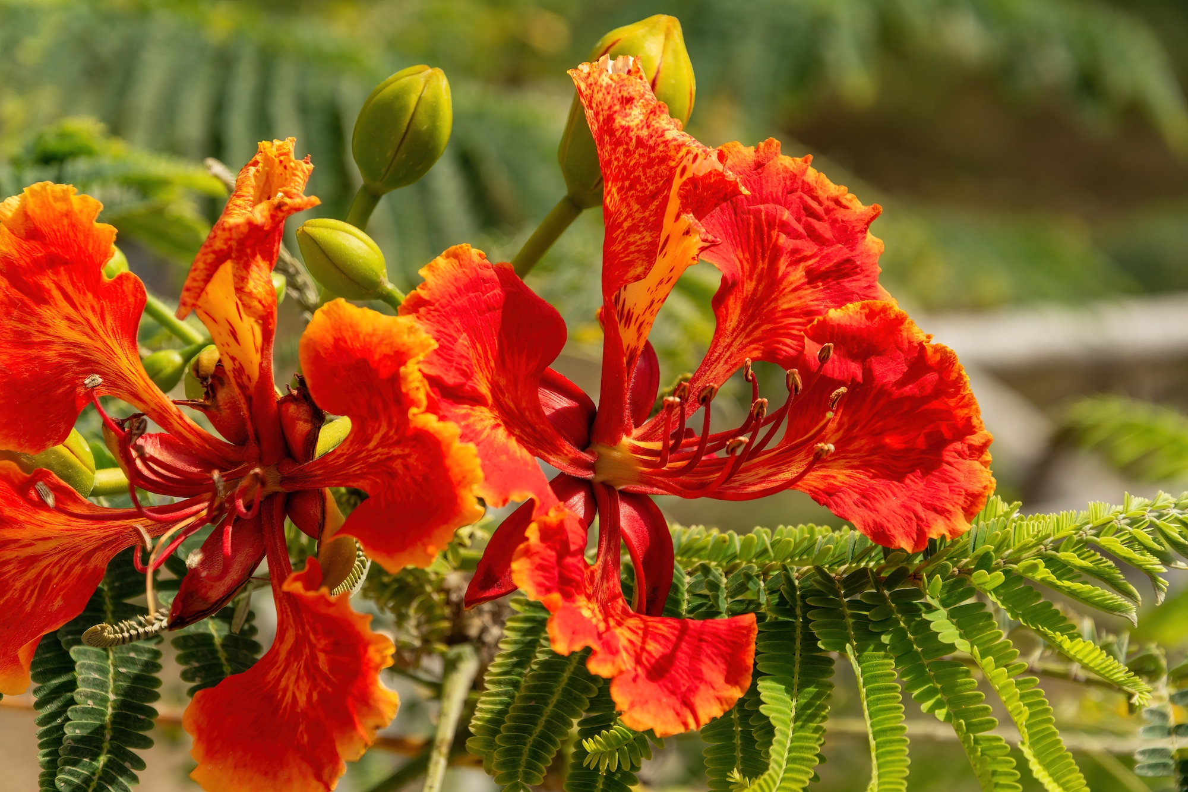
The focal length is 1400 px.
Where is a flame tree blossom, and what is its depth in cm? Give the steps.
Pixel: (638, 447)
Edges: (595, 671), (776, 143)
Size in pixels = sqrt((776 - 595)^2 + (671 - 143)^2) = 558 px
True size: about 9.2 cm
Distance = focal length * true size / size in pixels = 1400 * 9.2 / 558 = 23.1 cm
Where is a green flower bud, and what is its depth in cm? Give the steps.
Pixel: (662, 79)
Edges: (566, 188), (678, 22)
Size in pixels = sqrt((678 - 566)^2 + (188 - 22)^2) = 200 px
True size: about 3.6 cm
Distance = focal length * true size / size in pixels = 1400 * 3.6 / 200 = 25.2 cm
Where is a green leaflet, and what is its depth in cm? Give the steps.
Pixel: (869, 672)
Edges: (827, 572), (900, 791)
Size in pixels = sqrt((900 - 827)^2 + (791 - 572)^2) = 231 px
True size: about 3.7 cm
Distance = focal length * true size / size in pixels = 1400 * 3.7 / 231 = 22.4 cm
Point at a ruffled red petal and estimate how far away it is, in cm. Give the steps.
Pixel: (644, 214)
Edges: (615, 442), (637, 61)
Size in pixels = sqrt((637 - 615)^2 + (442 - 61)^2) = 382 px
True size: about 6.3 cm
Distance = focal length * true size / size in pixels = 1400 * 6.3 / 382 = 23.1 cm
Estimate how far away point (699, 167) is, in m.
0.225
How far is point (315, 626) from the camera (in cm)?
20.5
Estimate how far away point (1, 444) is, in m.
0.219
